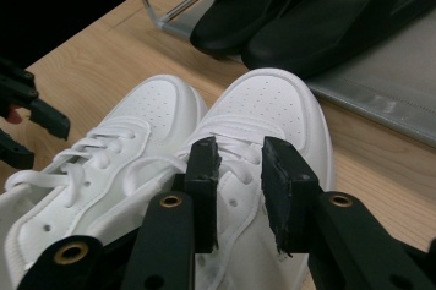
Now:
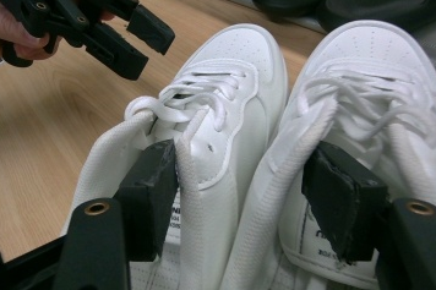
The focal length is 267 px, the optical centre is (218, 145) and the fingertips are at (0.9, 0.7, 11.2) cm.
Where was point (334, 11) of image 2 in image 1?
[255, 53]
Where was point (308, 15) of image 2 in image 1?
[240, 53]
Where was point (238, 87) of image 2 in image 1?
[120, 151]
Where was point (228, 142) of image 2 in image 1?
[77, 216]
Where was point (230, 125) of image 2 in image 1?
[88, 196]
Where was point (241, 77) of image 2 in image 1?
[129, 139]
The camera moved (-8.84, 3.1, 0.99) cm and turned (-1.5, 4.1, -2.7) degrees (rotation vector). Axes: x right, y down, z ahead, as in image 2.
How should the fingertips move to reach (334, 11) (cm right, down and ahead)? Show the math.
Same point in image 1: (255, 53)
Lens distortion: small
Corrected for the turn = (255, 53) rotated by (1.5, -4.1, 2.7) degrees = (240, 47)
Shift in x = 240 − 334 = -94 px
Pixels from centre = 240 − 218 = 22 px
Depth = (focal length × move right − pixels from centre × move ahead) / shift = (267 × (-8.84) − 22 × 0.99) / (-94) = (-2360.28 − 21.78) / (-94) = -2382.06 / (-94) = 25.3 cm
Right of the camera = (x − centre x) × depth / focal length = (334 − 218) × 25.3 / 267 = 11.0 cm
Down from the camera = (y − centre y) × depth / focal length = (11 − 145) × 25.3 / 267 = -12.7 cm
From the fingertips = (right, down, depth) − fingertips = (11.0, -12.7, 25.3) − (0.9, 0.7, 11.2) = (10.1, -13.4, 14.1) cm
Would closing now pinch that exact spot? no
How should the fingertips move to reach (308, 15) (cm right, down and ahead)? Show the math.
Same point in image 1: (240, 53)
Lens distortion: small
Corrected for the turn = (240, 53) rotated by (1.5, -4.1, 2.7) degrees = (225, 46)
Shift in x = 225 − 308 = -83 px
Pixels from centre = 225 − 218 = 7 px
Depth = (focal length × move right − pixels from centre × move ahead) / shift = (267 × (-8.84) − 7 × 0.99) / (-83) = (-2360.28 − 6.93) / (-83) = -2367.21 / (-83) = 28.5 cm
Right of the camera ≈ 9.7 cm
Down from the camera ≈ -14.1 cm
From the fingertips = (right, down, depth) − fingertips = (9.7, -14.1, 28.5) − (0.9, 0.7, 11.2) = (8.8, -14.8, 17.3) cm
Would closing now pinch that exact spot? no
